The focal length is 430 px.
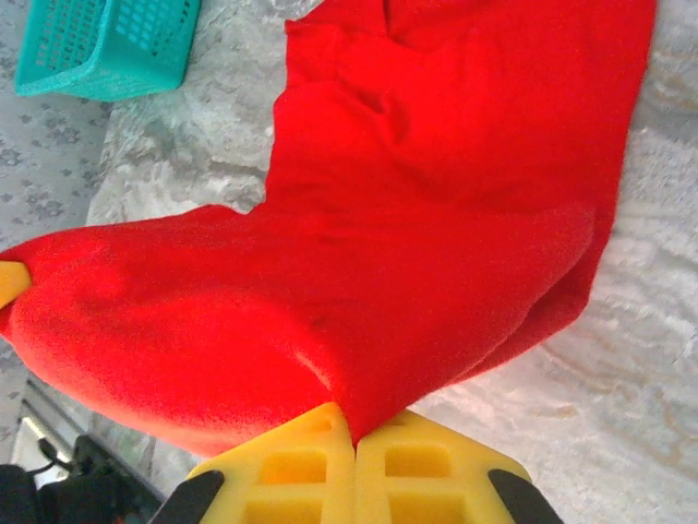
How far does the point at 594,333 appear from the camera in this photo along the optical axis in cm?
22.0

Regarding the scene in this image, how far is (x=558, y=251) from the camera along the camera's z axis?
0.195 m

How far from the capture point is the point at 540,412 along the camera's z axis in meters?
0.229

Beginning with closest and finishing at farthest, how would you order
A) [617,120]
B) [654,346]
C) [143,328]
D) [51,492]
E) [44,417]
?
[143,328] → [654,346] → [617,120] → [51,492] → [44,417]

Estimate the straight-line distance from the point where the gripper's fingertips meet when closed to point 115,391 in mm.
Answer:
108

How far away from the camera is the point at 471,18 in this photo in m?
0.286

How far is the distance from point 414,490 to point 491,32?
0.295 m

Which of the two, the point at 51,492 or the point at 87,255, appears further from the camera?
the point at 51,492

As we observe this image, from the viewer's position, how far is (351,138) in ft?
1.071

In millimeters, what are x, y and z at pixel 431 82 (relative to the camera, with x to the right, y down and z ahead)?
(57, -126, 297)

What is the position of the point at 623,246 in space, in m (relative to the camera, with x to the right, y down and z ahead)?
(0.141, -0.008, 0.219)

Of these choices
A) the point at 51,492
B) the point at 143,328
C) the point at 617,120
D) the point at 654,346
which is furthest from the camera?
the point at 51,492

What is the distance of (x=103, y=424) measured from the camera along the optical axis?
1.641 ft

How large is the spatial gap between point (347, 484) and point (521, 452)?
0.209 meters

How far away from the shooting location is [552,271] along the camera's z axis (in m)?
0.184

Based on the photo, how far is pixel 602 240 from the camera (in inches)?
8.69

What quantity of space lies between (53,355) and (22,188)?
0.570 metres

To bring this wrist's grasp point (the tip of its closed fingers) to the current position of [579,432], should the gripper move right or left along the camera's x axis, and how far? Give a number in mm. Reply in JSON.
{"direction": "right", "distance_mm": 117}

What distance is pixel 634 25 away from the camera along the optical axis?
0.747 ft

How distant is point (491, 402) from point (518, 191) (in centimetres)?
12.3

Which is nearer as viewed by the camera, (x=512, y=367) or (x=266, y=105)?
(x=512, y=367)

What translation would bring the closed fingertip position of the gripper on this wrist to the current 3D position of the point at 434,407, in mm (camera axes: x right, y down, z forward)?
(51, 55, 171)

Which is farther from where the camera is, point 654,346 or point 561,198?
point 561,198

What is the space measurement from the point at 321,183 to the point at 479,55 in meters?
0.145

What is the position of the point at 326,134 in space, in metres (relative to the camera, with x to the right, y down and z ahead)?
(-0.019, -0.102, 0.342)

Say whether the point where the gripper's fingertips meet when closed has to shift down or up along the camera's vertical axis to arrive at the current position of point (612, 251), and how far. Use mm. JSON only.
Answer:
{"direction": "up", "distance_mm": 41}

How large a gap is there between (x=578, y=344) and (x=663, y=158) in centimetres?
10.4
